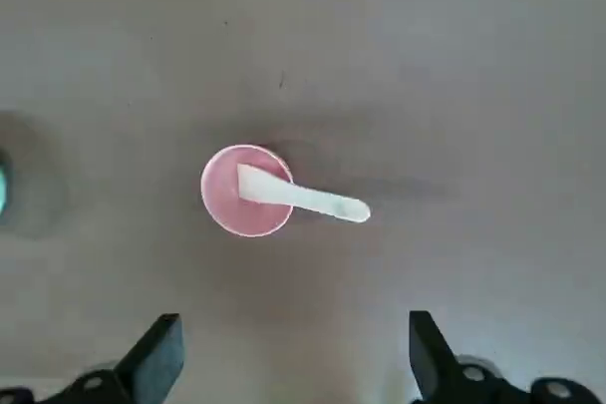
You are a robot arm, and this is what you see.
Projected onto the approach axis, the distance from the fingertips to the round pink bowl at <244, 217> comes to 35 cm.
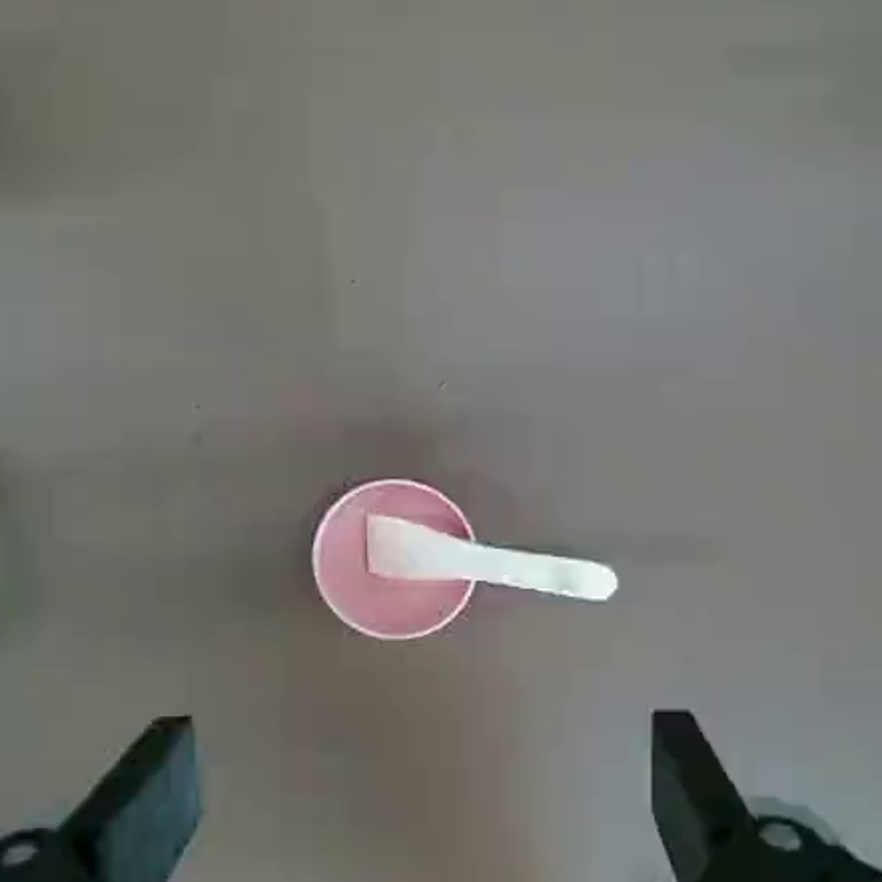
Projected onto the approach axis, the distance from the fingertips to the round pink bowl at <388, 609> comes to 42 cm.
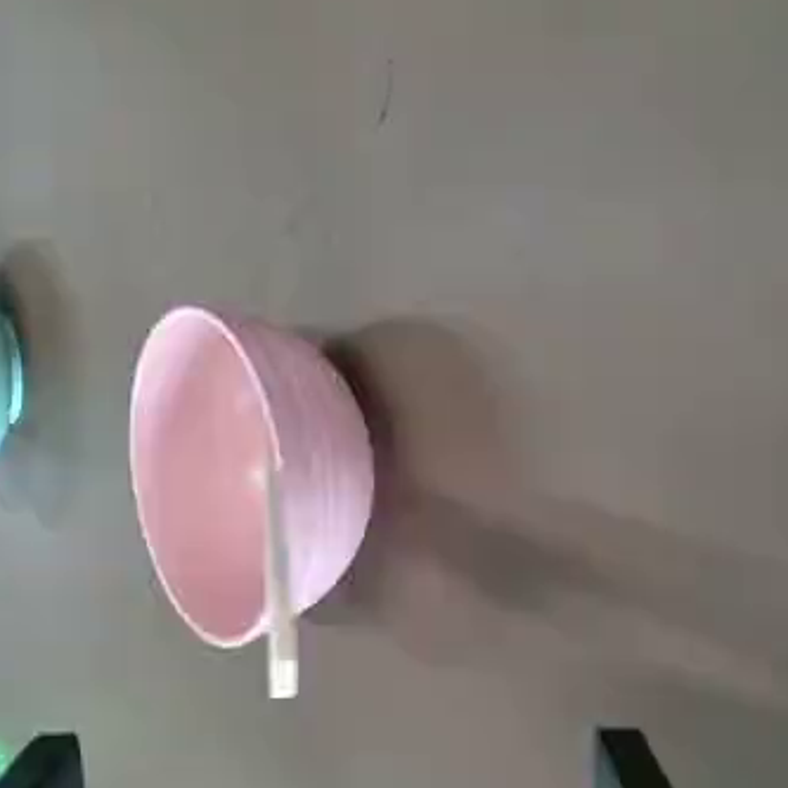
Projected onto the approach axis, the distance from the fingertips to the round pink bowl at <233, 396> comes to 21 cm.
